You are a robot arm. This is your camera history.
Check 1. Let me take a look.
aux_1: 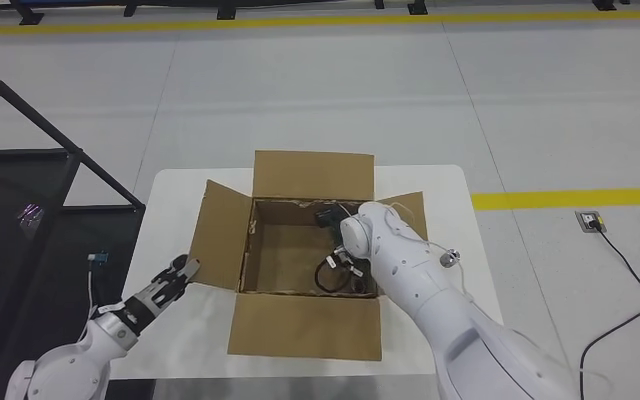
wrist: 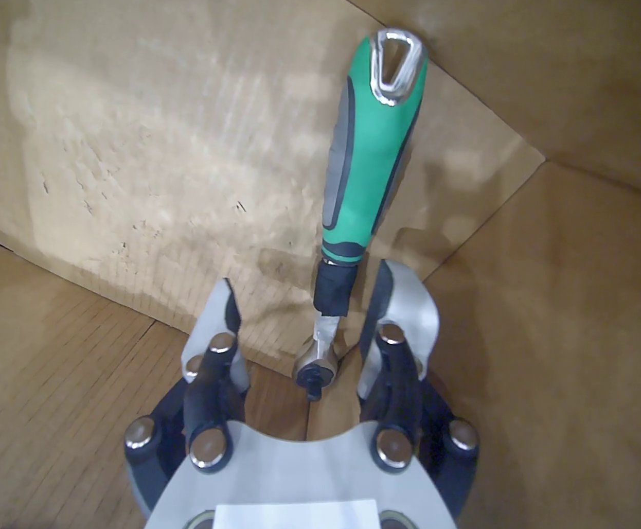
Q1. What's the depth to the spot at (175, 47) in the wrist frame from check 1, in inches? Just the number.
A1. 4.7

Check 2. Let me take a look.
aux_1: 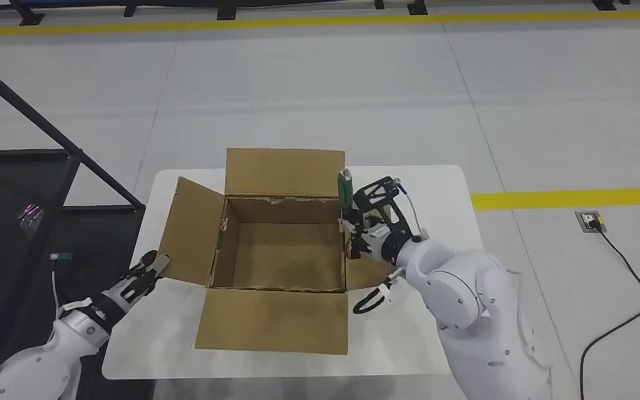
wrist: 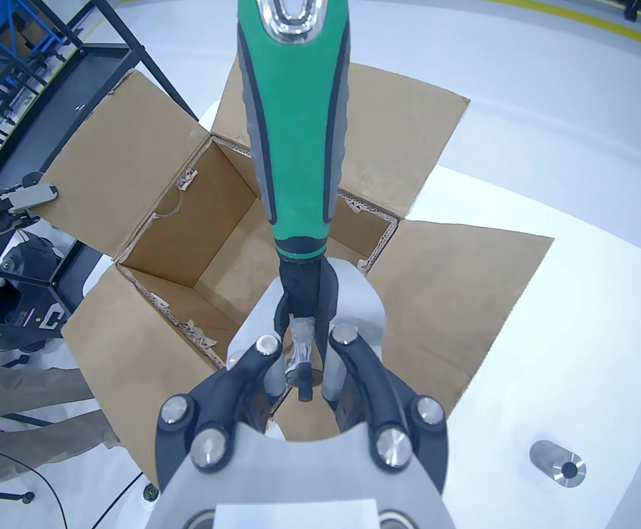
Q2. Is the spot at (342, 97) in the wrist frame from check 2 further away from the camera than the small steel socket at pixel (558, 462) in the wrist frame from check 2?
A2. No.

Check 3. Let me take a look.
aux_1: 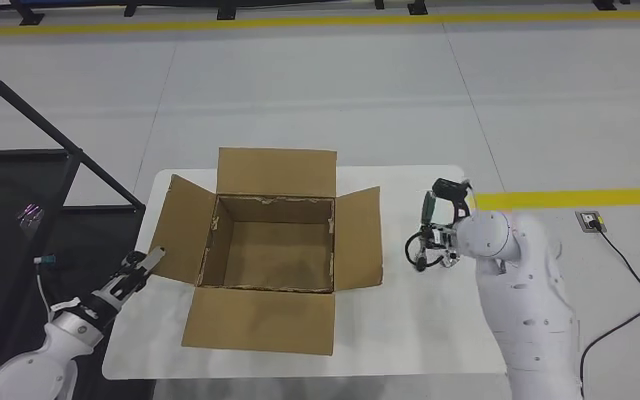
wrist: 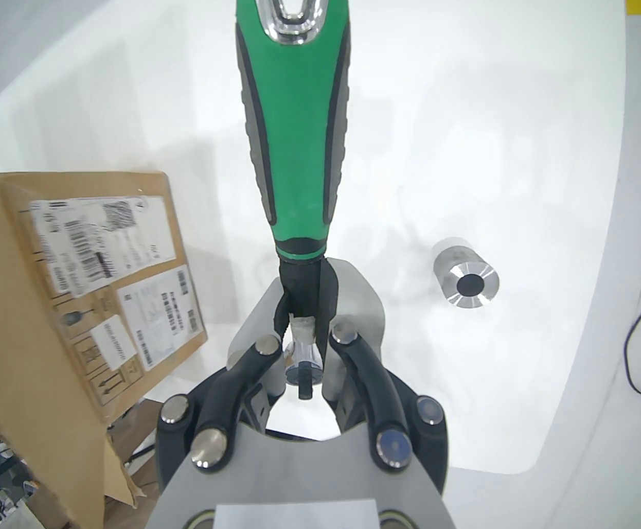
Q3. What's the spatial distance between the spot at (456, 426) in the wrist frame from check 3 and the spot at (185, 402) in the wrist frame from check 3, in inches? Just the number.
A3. 13.2

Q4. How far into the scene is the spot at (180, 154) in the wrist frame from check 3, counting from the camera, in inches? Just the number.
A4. 10.9

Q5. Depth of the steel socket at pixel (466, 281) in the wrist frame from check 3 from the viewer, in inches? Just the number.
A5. 7.4

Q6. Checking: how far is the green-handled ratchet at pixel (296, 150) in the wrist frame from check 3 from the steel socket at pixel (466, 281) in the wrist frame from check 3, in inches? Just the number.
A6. 6.9

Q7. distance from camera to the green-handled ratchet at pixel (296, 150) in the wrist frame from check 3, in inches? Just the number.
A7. 2.7

